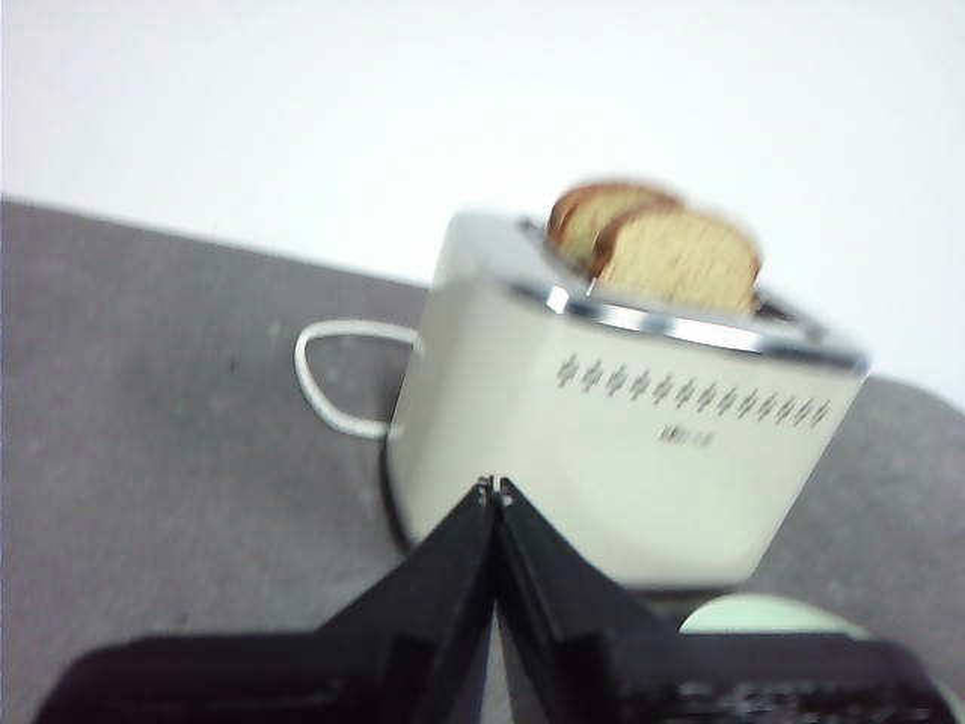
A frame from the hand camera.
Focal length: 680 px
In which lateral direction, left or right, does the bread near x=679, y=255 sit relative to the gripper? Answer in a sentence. With respect to the fingers, the bread near x=679, y=255 is located on the right.
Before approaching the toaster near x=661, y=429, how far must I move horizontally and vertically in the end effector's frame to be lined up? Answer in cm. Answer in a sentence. Move the gripper 8.7 cm to the right and 8.5 cm down.
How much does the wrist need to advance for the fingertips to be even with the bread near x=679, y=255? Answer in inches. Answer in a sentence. Along the gripper's pointing direction, the bread near x=679, y=255 lies ahead of the fingertips by 10.0 in.
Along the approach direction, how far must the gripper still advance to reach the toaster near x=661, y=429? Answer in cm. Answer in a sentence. Counting only the direction the gripper points, the toaster near x=661, y=429 is ahead of the jaw tips by 20.6 cm.
